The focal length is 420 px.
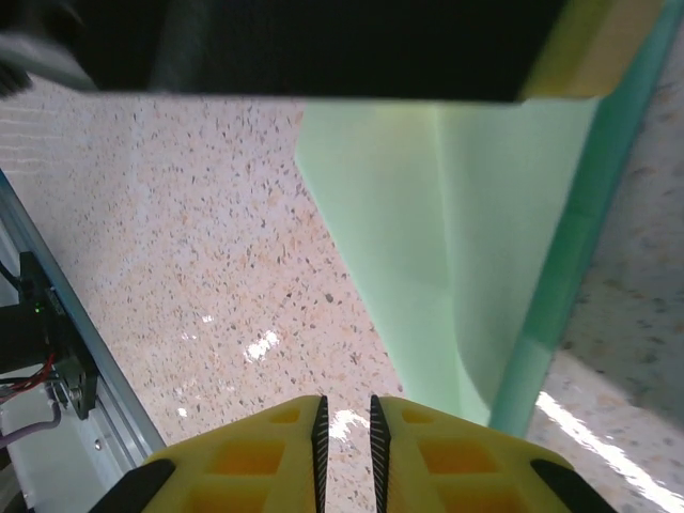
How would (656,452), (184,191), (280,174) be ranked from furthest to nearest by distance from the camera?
1. (184,191)
2. (280,174)
3. (656,452)

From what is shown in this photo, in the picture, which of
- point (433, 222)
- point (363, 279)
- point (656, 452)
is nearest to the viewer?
point (656, 452)

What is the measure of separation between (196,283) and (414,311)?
13.8 cm

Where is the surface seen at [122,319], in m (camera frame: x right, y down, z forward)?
(-0.163, 0.043, 0.307)

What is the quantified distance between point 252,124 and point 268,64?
14.7 centimetres

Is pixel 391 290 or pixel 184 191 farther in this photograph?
pixel 184 191

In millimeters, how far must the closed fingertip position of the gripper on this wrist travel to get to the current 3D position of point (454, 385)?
49

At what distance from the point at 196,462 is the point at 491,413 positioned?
0.089 m

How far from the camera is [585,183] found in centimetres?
9.7

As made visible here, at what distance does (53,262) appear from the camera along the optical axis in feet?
1.356

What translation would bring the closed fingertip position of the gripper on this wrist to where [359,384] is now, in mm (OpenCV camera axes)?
(5, 11, 63)

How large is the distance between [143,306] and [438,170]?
0.759 feet

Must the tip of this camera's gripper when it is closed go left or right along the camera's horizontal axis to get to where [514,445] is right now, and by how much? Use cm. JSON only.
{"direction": "right", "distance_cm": 2.6}

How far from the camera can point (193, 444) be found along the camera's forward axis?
68 millimetres

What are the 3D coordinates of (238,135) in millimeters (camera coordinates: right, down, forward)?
(-46, -55, 182)

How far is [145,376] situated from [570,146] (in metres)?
0.295

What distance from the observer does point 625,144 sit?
9.1 centimetres

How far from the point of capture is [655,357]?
0.093m

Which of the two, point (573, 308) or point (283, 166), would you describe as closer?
point (573, 308)

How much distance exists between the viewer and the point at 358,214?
14.4cm

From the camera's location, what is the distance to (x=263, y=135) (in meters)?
0.171

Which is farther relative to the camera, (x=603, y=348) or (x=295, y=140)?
(x=295, y=140)

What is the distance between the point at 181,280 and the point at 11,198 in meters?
0.411

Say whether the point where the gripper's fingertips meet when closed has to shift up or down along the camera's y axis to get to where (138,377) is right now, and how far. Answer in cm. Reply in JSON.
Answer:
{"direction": "down", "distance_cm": 5.1}

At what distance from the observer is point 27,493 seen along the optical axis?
27.46 inches

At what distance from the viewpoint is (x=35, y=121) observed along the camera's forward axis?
0.385 metres

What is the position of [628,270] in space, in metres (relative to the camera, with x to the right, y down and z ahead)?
(0.065, 0.002, 0.094)
